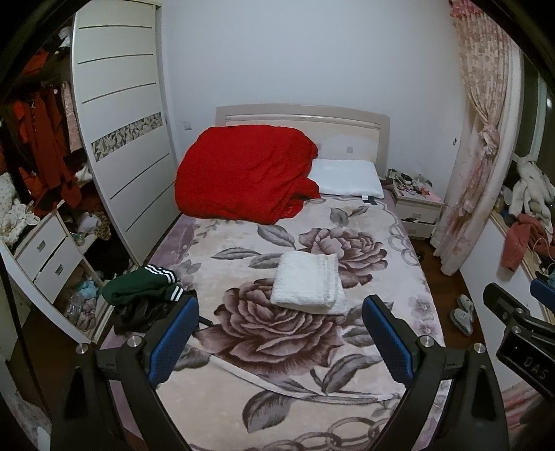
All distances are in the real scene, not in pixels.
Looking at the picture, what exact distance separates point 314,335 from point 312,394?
190mm

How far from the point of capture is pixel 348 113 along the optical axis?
3.802 feet

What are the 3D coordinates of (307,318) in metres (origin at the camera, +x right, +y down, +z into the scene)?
(0.097, 0.272, 0.629)

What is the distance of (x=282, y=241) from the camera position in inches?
36.71

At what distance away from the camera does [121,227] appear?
1075mm

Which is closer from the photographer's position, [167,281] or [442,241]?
[167,281]

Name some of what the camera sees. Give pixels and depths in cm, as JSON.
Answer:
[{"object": "bed", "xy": [359, 379], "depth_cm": 45.3}, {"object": "folded white garment", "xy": [307, 283], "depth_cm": 64.4}, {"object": "red quilt", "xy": [243, 172], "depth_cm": 102.6}]

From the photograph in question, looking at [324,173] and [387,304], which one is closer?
[387,304]

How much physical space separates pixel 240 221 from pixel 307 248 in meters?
0.36

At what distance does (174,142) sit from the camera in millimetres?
1485

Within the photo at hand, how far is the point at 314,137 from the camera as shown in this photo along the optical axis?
128.2cm

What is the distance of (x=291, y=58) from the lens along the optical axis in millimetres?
1010

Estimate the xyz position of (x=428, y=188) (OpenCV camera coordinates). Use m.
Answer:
(1.154, -0.342, 1.281)

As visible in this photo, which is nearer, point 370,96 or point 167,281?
point 167,281

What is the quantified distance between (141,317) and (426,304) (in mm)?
1023

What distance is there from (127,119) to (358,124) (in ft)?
4.92

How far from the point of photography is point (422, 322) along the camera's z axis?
0.58m

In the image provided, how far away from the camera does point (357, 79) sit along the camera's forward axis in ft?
3.37
